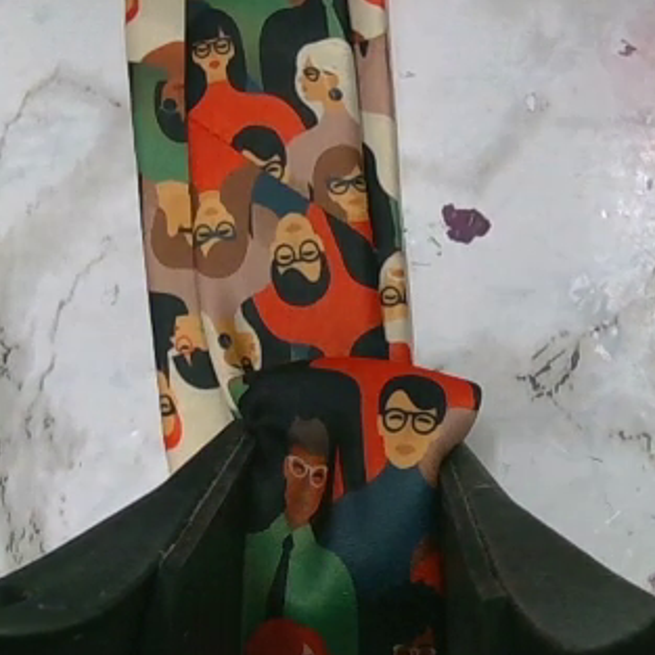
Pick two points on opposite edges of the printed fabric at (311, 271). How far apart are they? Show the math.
Real size ≈ 5.1 cm
Opposite edges: (149, 288), (405, 262)
Size in pixels = √((405 − 149)² + (288 − 262)²) = 257 px
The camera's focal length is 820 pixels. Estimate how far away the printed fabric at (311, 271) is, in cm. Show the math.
Distance = focal length × real size / size in pixels = 820 × 5.1 / 257 = 16.3 cm
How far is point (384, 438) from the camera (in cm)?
12.6
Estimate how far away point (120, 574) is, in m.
0.080
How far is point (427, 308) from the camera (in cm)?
16.0
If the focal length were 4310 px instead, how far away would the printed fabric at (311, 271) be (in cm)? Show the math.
Distance = focal length × real size / size in pixels = 4310 × 5.1 / 257 = 85.5 cm
